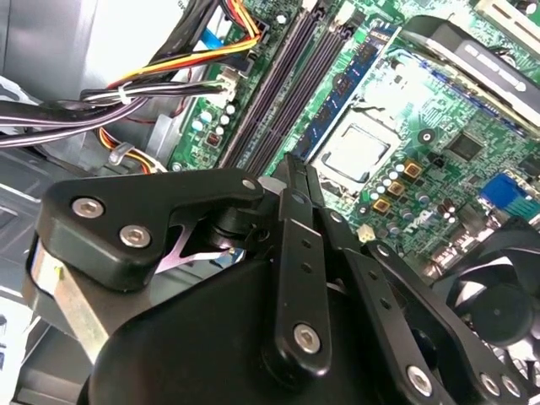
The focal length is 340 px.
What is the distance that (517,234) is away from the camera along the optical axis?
0.206 meters

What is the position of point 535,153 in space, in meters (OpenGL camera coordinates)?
(0.195, 0.034, -0.242)

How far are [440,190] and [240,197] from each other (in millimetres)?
213

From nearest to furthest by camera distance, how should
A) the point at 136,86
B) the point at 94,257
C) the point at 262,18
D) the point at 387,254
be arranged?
1. the point at 94,257
2. the point at 387,254
3. the point at 136,86
4. the point at 262,18

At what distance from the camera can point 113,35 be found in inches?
9.21

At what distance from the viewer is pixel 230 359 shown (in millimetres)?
62

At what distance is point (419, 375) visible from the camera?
0.226ft

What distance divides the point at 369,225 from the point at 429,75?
125mm

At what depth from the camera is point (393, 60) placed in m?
0.215

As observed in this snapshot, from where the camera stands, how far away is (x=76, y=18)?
23.0 cm

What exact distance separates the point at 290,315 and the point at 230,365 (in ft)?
0.050

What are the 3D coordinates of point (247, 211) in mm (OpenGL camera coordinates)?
(-7, -4, -113)

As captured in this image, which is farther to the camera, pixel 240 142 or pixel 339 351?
pixel 240 142

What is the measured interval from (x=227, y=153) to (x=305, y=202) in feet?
0.427

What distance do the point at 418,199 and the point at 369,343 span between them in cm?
21.6

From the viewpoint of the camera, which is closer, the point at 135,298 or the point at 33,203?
the point at 135,298

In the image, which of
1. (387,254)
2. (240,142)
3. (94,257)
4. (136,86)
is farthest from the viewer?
(240,142)

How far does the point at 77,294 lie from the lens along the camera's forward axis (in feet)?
0.231

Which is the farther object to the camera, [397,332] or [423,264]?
[423,264]

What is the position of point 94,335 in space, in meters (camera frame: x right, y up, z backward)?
(-0.036, -0.028, -0.068)

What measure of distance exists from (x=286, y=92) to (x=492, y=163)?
0.538 feet

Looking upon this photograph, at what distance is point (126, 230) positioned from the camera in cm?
7.5

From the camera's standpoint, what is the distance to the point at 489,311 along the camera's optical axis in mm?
200
